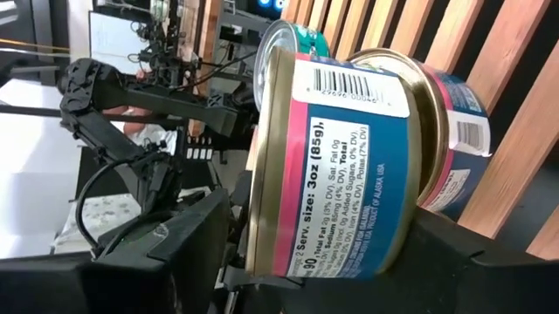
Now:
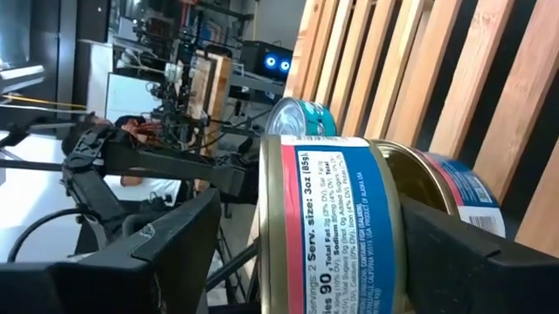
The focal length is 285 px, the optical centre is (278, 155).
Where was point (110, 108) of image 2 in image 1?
[95, 51]
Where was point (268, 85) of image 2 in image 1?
[262, 24]
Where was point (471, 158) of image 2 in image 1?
[465, 71]
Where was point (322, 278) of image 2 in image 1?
moved
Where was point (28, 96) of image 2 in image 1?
[4, 37]
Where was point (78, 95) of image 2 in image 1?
[58, 36]
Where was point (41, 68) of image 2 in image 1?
[13, 4]
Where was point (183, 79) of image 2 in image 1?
[171, 18]
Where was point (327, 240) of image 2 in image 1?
moved
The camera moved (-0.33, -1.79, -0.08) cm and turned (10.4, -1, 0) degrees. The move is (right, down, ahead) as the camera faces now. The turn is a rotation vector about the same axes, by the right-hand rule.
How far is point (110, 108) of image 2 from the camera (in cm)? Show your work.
Same point in image 1: (95, 51)
Lens distortion: small
With the camera's turn undone = (95, 51) rotated by (-10.4, 1, 0) degrees = (110, 107)
Shift in y = 107 − 108 = -1 px, too small to triangulate
Depth ≈ 387.0 cm
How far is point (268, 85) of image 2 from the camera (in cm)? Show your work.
Same point in image 1: (262, 24)
Lens distortion: small
With the camera's turn undone = (262, 24) rotated by (-10.4, 1, 0) degrees = (268, 83)
Shift in y = 83 − 85 = -2 px, too small to triangulate
Depth ≈ 164.2 cm
